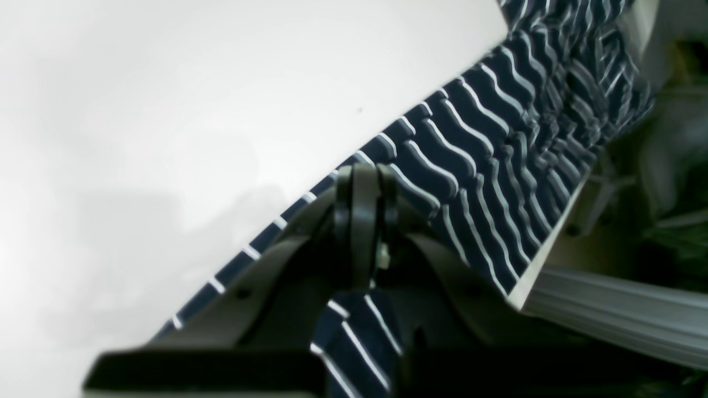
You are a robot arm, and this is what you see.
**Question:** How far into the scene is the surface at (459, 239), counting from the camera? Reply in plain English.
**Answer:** The surface at (459, 239) appears at a camera distance of 30.2 centimetres.

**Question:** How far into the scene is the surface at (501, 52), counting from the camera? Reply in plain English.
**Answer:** The surface at (501, 52) appears at a camera distance of 33.1 centimetres.

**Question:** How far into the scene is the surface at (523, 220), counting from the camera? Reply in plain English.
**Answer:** The surface at (523, 220) appears at a camera distance of 35.0 centimetres.

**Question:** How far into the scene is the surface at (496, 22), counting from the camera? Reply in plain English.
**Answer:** The surface at (496, 22) appears at a camera distance of 33.3 centimetres.

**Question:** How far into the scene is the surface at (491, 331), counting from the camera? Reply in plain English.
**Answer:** The surface at (491, 331) appears at a camera distance of 5.6 centimetres.

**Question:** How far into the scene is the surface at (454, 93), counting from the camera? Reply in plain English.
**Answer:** The surface at (454, 93) appears at a camera distance of 30.0 centimetres.

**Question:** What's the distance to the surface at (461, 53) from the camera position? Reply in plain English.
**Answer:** The range from the camera to the surface at (461, 53) is 30.8 centimetres.

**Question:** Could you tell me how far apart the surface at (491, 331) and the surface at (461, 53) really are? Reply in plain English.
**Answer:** Measured in 3D, the distance from the surface at (491, 331) to the surface at (461, 53) is 31.9 centimetres.

